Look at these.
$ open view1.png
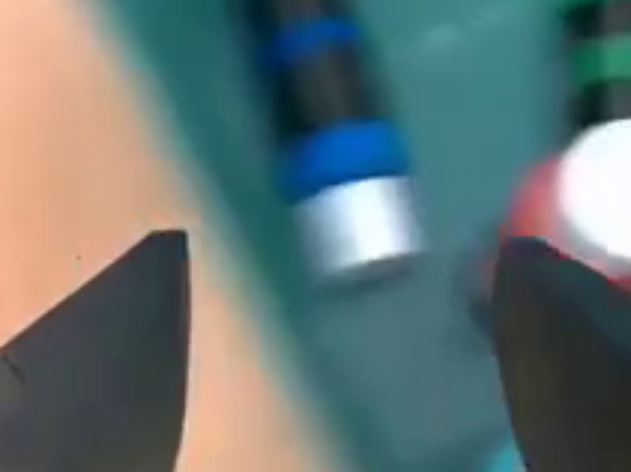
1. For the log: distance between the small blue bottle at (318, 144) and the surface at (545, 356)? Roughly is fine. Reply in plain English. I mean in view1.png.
Straight-line distance, the small blue bottle at (318, 144) to the surface at (545, 356): 16 cm.
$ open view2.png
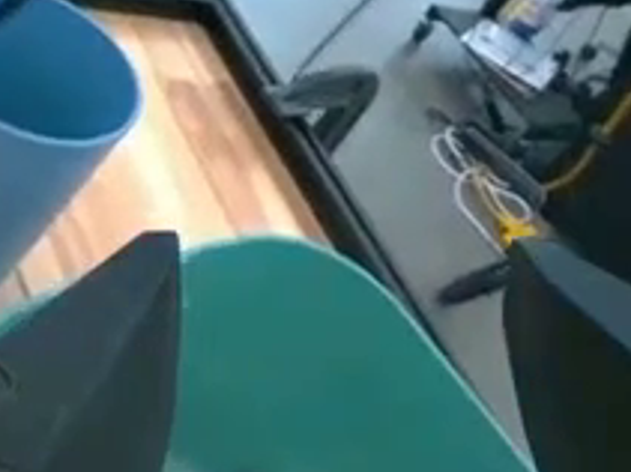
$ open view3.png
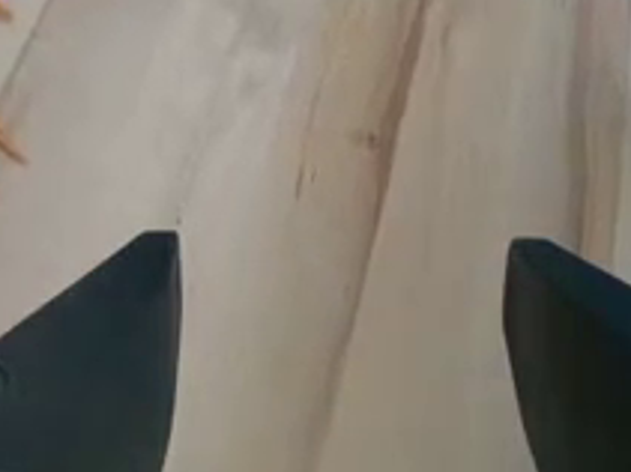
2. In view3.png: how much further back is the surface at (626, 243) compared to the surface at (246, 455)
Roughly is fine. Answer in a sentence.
From the camera, the surface at (626, 243) is more distant than the surface at (246, 455) by 8 cm.
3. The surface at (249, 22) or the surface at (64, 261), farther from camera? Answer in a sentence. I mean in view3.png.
Comparing how far the surface at (249, 22) and the surface at (64, 261) are from the camera, the farther is the surface at (249, 22).
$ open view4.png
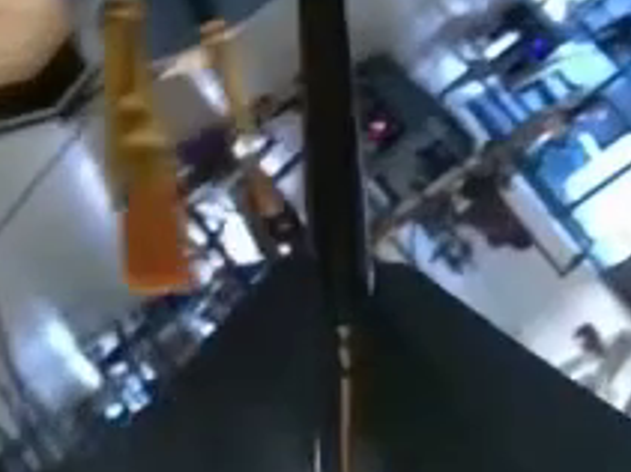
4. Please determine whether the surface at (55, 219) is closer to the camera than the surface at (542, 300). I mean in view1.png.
No
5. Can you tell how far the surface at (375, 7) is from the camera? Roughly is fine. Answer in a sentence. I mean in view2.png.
From the lens, the surface at (375, 7) is about 294 cm away.
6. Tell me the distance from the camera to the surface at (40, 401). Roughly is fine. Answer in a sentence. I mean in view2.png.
The z-distance from the camera to the surface at (40, 401) is 7 cm.
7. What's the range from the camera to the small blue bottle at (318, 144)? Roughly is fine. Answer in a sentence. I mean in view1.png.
Along the camera's viewing axis, the small blue bottle at (318, 144) is 25 cm out.
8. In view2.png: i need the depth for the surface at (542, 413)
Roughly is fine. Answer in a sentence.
Along the camera's viewing axis, the surface at (542, 413) is 10 cm out.
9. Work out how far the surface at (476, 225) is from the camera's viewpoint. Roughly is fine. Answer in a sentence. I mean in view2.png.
The camera sees the surface at (476, 225) at a depth of 239 cm.
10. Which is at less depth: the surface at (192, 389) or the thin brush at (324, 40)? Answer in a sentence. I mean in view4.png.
Between the thin brush at (324, 40) and the surface at (192, 389), the nearer to the camera turns out to be the surface at (192, 389).
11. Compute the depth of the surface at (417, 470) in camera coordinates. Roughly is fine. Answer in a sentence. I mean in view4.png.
The range from the camera to the surface at (417, 470) is 9 cm.
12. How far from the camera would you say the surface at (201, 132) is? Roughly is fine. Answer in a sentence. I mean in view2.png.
Relative to the camera, the surface at (201, 132) sits at a depth of 57 cm.
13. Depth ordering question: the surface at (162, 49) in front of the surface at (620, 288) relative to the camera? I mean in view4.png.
Yes
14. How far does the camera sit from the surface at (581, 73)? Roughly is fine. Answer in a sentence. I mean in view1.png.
The surface at (581, 73) is at a depth of 26 cm.
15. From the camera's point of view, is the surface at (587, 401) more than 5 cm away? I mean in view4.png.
Yes
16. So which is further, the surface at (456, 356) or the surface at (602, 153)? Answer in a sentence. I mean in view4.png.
Of the pair the surface at (456, 356) and the surface at (602, 153), the one farther out is the surface at (602, 153).
